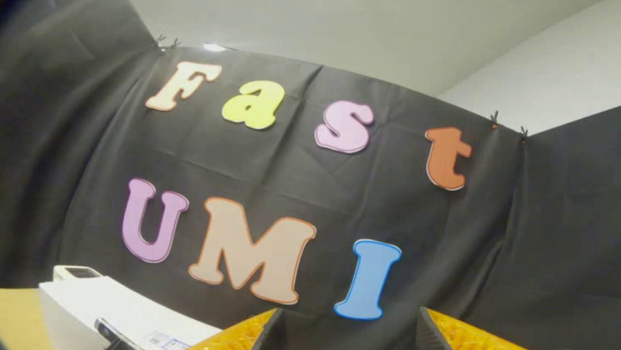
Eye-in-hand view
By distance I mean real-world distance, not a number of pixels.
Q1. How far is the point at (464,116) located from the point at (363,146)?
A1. 0.459 m.

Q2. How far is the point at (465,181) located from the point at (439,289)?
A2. 0.457 m.

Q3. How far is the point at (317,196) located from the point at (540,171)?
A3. 0.812 m.

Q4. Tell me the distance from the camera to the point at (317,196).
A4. 0.885 m.

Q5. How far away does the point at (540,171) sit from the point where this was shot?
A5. 0.693 m.

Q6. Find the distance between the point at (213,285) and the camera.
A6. 0.774 m.

